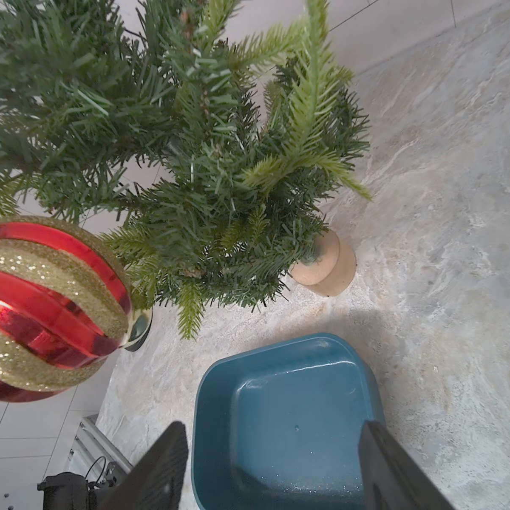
Prompt: How far off is the dark teal tub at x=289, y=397 from whoever took this picture?
Response: roughly 15.0 inches

Prompt: would 0.5 inches of forward travel leave the gripper short of the red-and-gold ornament
Return a boolean.
Response: true

Prompt: Please say whether the red-and-gold ornament lies to the right of the robot's hand. Return a boolean.
Response: false

Prompt: Is the dark teal tub sitting left or right of the fingertips?
Response: right

Prompt: What is the vertical displacement of the red-and-gold ornament from the gripper axis in the end effector's frame?
Response: up by 1.1 inches

